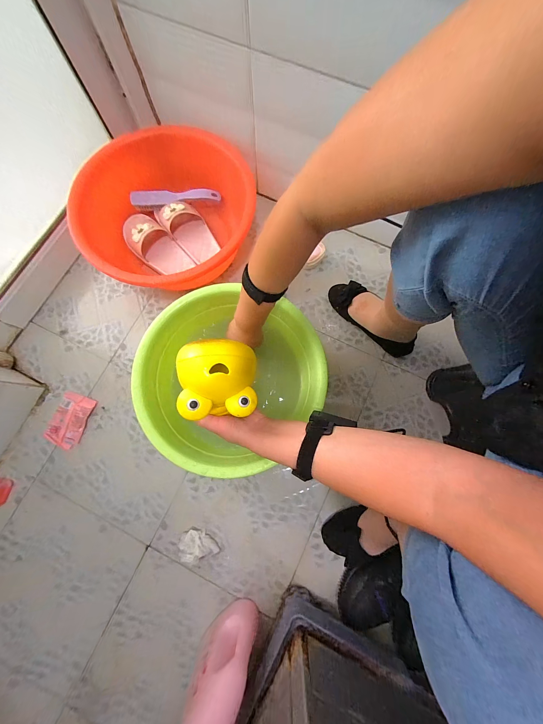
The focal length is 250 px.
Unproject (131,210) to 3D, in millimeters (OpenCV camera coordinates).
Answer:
(-387, -419, 689)

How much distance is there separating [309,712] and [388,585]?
0.750 ft

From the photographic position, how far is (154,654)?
1.645 ft

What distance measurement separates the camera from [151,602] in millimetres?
519

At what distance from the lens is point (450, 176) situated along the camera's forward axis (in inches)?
6.24

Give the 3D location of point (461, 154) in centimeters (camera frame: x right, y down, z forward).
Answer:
(11.1, -12.2, 14.7)

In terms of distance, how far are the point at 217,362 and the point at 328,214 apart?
0.204 m

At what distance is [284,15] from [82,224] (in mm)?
583

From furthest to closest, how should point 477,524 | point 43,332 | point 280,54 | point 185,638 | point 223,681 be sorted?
point 43,332, point 185,638, point 280,54, point 223,681, point 477,524

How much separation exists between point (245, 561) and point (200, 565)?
0.096 meters

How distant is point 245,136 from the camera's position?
1.906 ft

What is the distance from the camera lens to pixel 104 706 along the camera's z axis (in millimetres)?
482

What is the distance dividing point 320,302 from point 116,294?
0.530 metres

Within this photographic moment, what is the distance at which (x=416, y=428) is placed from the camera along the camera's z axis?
0.587 metres

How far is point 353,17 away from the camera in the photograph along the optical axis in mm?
361

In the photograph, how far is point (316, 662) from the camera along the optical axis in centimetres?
38.6

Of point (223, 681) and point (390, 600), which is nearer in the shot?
point (223, 681)

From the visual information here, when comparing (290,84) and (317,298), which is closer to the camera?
(290,84)

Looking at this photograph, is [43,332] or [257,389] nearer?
[257,389]

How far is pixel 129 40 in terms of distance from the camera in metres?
0.492

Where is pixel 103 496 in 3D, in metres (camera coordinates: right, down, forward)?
(-0.375, 0.300, 0.558)

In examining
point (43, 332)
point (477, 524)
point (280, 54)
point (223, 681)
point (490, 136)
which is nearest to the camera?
point (490, 136)

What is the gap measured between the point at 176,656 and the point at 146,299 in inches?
30.44
